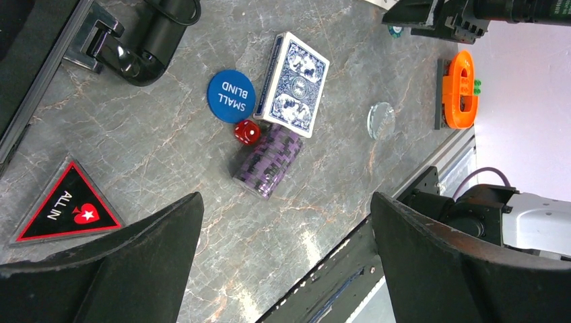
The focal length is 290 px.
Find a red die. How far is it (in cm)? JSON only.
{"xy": [246, 130], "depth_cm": 27.2}
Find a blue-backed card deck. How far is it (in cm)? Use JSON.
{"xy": [296, 72], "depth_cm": 29.5}
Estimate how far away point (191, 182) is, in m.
0.258
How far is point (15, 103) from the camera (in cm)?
14.3
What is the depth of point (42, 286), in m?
0.052
